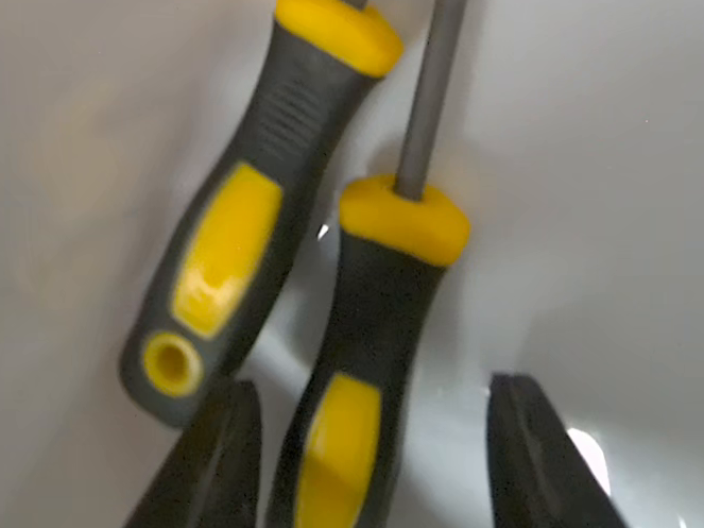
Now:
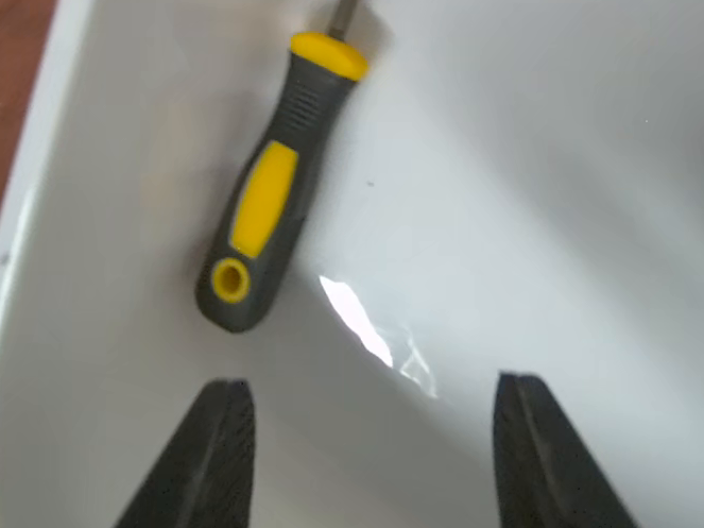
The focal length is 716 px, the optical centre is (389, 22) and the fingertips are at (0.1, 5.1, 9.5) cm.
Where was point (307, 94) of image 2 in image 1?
[299, 93]
